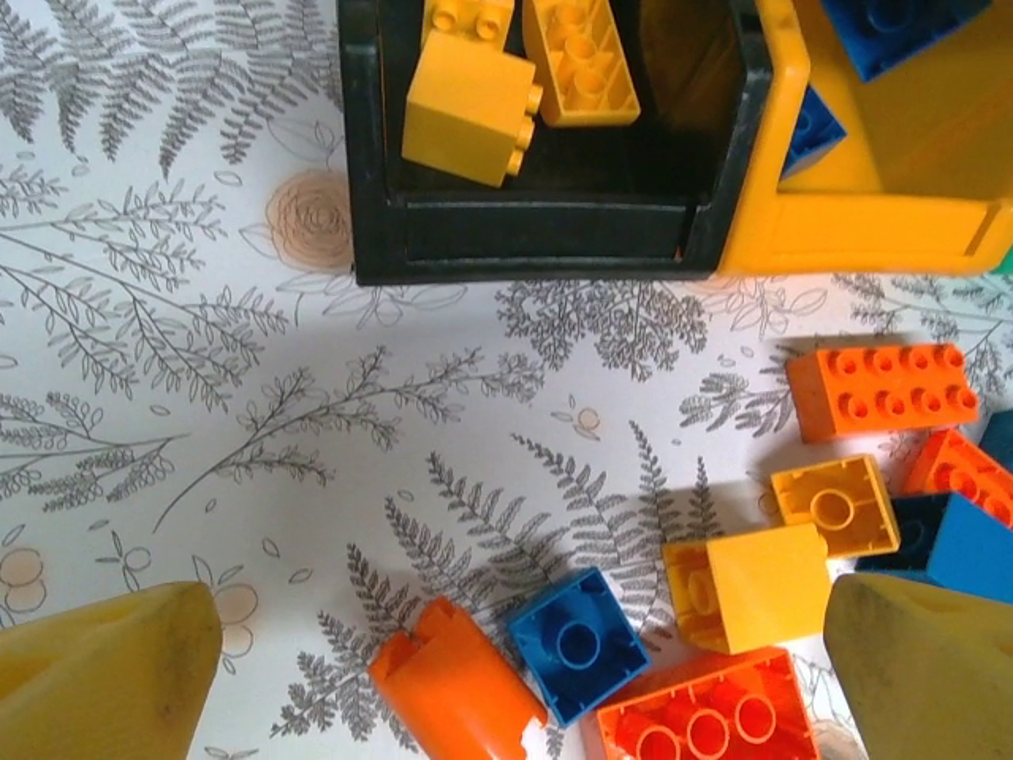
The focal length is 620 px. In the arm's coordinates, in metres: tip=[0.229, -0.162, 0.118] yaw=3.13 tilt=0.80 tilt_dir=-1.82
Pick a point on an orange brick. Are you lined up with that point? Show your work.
Orange brick: at (849, 391)
Where the gripper would land if it went straight down: (448, 598)
Offset right in the image ≈ 0.142 m
Offset up in the image ≈ 0.068 m
Image right, in the arm's axes = (cos(yaw), sin(yaw)) = (cos(3.13), sin(3.13)) = (-1.000, 0.012)
Image up, in the arm's axes = (-sin(yaw), cos(yaw)) = (-0.012, -1.000)
Move = offset right × image right + offset up × image up = 0.142 × (-1.000, 0.012) + 0.068 × (-0.012, -1.000) = (-0.143, -0.066) m
Target = tip + move = (0.229, -0.162) + (-0.143, -0.066) = (0.086, -0.228) m
Distance to move = √((-0.143)² + (-0.066)²) = 0.157 m
Lined up (within 0.02 m)? 0.157 ≥ 0.02, so no
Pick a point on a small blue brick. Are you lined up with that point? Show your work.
Small blue brick: at (817, 133)
Where the gripper would land if it went straight down: (448, 598)
Offset right in the image ≈ 0.133 m
Offset up in the image ≈ 0.165 m
Image right, in the arm's axes = (cos(yaw), sin(yaw)) = (cos(3.13), sin(3.13)) = (-1.000, 0.012)
Image up, in the arm's axes = (-sin(yaw), cos(yaw)) = (-0.012, -1.000)
Move = offset right × image right + offset up × image up = 0.133 × (-1.000, 0.012) + 0.165 × (-0.012, -1.000) = (-0.135, -0.163) m
Target = tip + move = (0.229, -0.162) + (-0.135, -0.163) = (0.094, -0.325) m
Distance to move = √((-0.135)² + (-0.163)²) = 0.212 m
Lined up (within 0.02 m)? 0.212 ≥ 0.02, so no
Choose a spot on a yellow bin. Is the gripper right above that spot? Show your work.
Yellow bin: at (920, 167)
Where the gripper would land if it went straight down: (448, 598)
Offset right in the image ≈ 0.190 m
Offset up in the image ≈ 0.166 m
Image right, in the arm's axes = (cos(yaw), sin(yaw)) = (cos(3.13), sin(3.13)) = (-1.000, 0.012)
Image up, in the arm's axes = (-sin(yaw), cos(yaw)) = (-0.012, -1.000)
Move = offset right × image right + offset up × image up = 0.190 × (-1.000, 0.012) + 0.166 × (-0.012, -1.000) = (-0.192, -0.164) m
Target = tip + move = (0.229, -0.162) + (-0.192, -0.164) = (0.037, -0.326) m
Distance to move = √((-0.192)² + (-0.164)²) = 0.253 m
Lined up (within 0.02 m)? 0.253 ≥ 0.02, so no
